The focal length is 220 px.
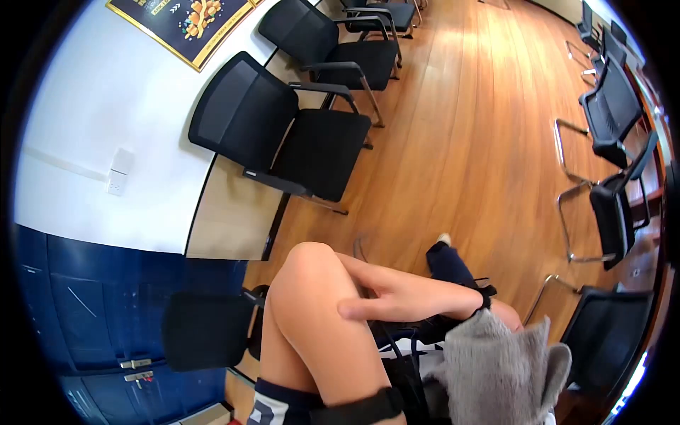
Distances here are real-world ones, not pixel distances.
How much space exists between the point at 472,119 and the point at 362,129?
2.914 ft

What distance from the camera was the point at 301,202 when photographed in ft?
4.93

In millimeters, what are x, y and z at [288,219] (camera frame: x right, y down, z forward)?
(-423, 28, 1536)

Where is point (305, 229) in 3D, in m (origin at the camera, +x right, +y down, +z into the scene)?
(-0.285, 0.094, 1.483)

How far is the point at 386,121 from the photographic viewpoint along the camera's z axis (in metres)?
1.48

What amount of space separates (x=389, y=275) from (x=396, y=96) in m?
1.63

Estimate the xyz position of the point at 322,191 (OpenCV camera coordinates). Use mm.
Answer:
(-122, -115, 1058)

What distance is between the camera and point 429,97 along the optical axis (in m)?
1.38

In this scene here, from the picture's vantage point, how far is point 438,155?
1312 millimetres

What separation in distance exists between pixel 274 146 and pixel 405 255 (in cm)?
100.7

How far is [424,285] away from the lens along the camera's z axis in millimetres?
188

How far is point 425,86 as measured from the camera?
4.543 feet

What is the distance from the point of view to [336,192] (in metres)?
1.05

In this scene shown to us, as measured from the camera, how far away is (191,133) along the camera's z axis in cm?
67.5

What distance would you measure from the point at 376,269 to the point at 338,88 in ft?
3.22

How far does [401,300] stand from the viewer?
178 millimetres

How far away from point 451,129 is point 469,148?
190 millimetres

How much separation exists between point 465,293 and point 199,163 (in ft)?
3.65
